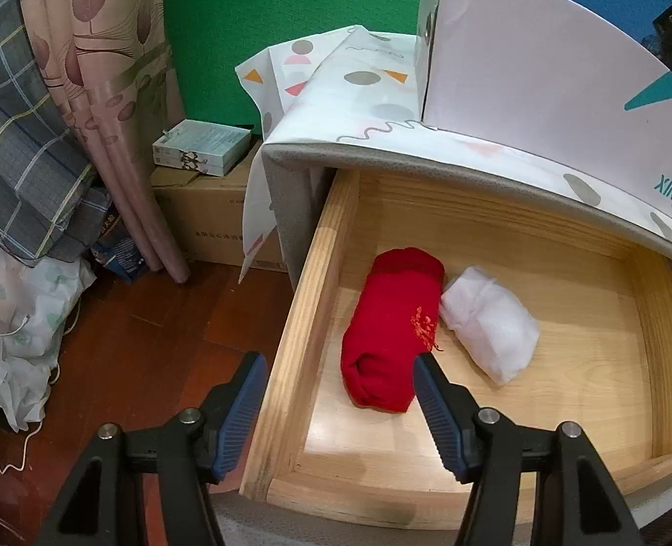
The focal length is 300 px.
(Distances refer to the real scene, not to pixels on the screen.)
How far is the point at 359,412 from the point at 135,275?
696 mm

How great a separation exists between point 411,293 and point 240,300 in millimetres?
480

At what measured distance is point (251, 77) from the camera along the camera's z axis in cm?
37.5

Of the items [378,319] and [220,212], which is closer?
[378,319]

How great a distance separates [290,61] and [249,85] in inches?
3.10

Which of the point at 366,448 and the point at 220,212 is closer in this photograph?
the point at 366,448

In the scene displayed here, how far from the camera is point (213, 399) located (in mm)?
83

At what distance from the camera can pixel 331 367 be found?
0.223m

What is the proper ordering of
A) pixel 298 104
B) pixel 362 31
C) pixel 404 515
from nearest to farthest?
pixel 404 515
pixel 298 104
pixel 362 31

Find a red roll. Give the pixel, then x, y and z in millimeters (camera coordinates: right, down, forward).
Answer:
(393, 329), at (36, 37, 187)

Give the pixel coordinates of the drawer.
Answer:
[661,339]

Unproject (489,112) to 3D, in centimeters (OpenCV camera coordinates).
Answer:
(9.3, -9.8, 14.6)

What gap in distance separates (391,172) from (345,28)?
37.3 cm

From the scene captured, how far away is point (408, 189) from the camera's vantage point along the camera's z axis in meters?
0.299

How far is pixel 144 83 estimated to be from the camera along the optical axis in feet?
1.144

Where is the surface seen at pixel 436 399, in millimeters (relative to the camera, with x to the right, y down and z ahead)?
(33, 41, 88)

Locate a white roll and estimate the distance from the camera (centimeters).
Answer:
[490,329], 19.7 centimeters

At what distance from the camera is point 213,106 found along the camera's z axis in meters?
0.530

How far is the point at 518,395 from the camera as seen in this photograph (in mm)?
202

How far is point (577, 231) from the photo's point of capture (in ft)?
0.890
